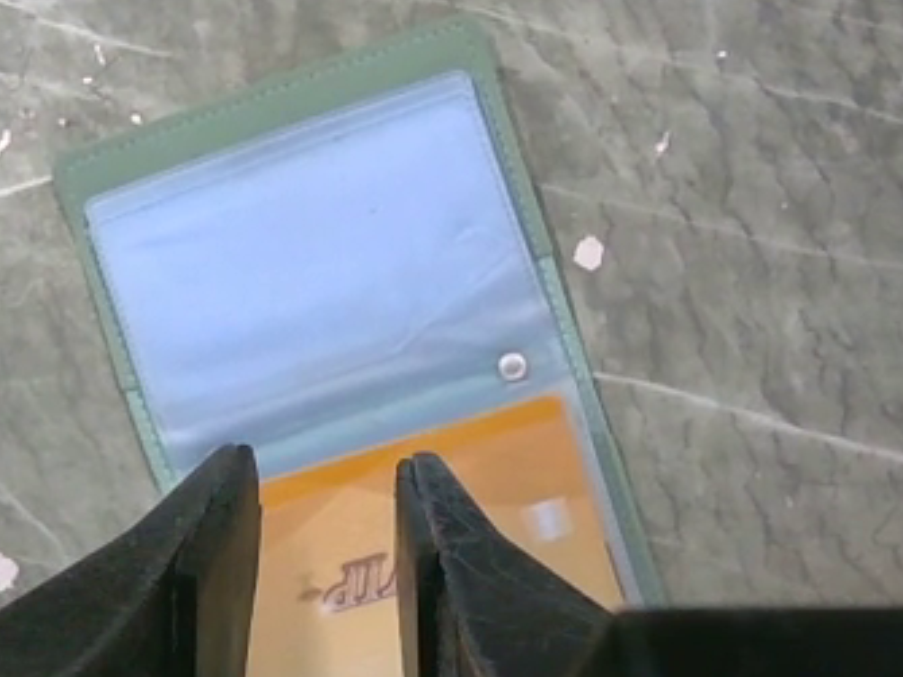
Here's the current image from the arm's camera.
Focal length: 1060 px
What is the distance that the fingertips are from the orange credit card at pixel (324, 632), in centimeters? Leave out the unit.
9.9
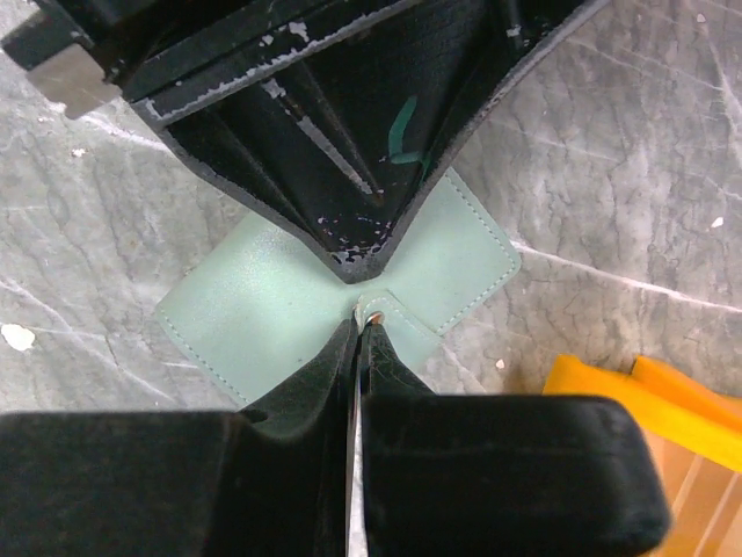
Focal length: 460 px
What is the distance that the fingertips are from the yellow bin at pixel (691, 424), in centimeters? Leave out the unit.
10.3
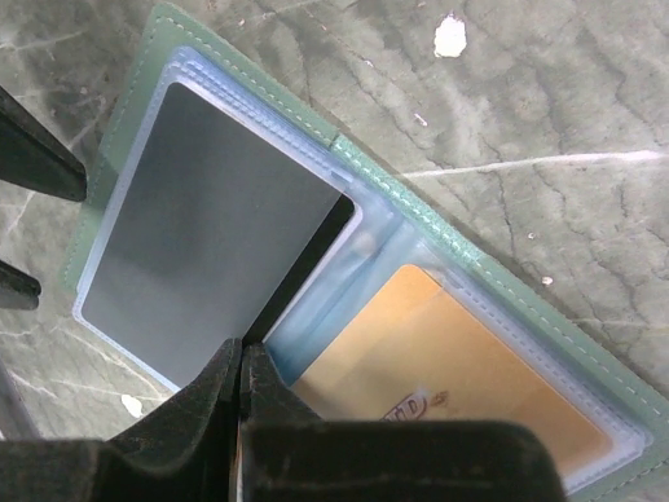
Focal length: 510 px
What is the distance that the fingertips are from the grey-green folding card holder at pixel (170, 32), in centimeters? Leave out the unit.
9.0
